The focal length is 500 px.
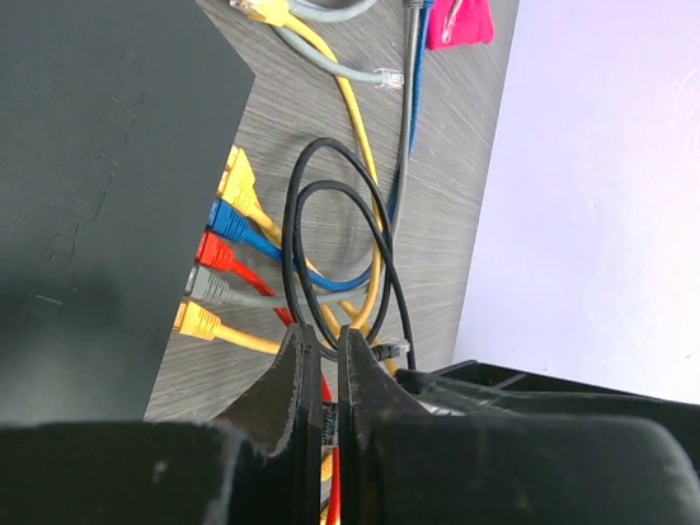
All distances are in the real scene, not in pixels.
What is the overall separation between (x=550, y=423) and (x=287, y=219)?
0.234m

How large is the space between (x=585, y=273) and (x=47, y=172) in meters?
0.729

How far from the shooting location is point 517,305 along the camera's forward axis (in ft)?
2.501

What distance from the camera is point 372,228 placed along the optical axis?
0.359 m

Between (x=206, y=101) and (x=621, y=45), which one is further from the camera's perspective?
(x=621, y=45)

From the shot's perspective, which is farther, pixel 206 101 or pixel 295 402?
pixel 206 101

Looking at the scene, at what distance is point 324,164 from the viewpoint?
0.317 metres

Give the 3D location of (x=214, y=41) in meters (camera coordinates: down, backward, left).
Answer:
(-0.079, -0.179, 0.049)

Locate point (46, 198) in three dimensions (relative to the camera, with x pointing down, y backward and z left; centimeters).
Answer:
(-1.7, -13.0, 8.1)

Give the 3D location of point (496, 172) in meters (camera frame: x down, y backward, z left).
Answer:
(-0.138, -0.776, -0.224)

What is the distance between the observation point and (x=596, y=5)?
726 millimetres

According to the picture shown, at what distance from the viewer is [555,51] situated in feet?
2.447

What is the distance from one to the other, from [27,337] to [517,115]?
29.95 inches

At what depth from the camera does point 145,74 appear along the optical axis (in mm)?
154

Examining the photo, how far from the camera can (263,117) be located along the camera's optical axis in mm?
255

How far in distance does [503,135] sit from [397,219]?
0.434 m

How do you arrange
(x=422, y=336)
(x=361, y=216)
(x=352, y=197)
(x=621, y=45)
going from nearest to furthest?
(x=352, y=197), (x=361, y=216), (x=422, y=336), (x=621, y=45)

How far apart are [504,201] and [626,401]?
24.24 inches

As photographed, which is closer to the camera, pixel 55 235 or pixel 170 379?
pixel 55 235

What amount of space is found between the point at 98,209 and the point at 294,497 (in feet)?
0.388

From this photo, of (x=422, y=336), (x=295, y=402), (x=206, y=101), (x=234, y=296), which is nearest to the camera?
(x=295, y=402)

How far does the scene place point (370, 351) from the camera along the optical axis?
0.385 ft

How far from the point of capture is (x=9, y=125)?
12.0cm
